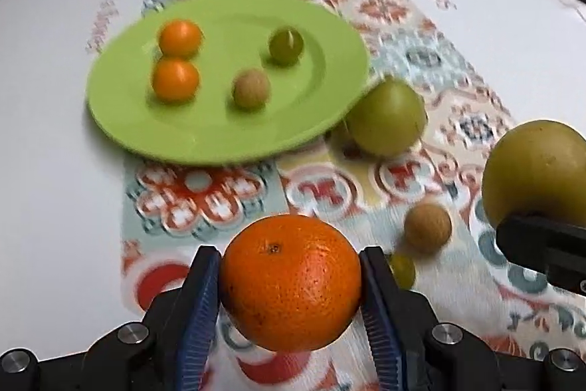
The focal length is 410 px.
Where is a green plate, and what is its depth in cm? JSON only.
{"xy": [188, 128], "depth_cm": 27.1}
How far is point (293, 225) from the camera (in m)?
0.116
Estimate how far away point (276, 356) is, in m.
0.178
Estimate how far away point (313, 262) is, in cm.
10.6
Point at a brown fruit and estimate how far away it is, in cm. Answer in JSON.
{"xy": [251, 89], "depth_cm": 27.1}
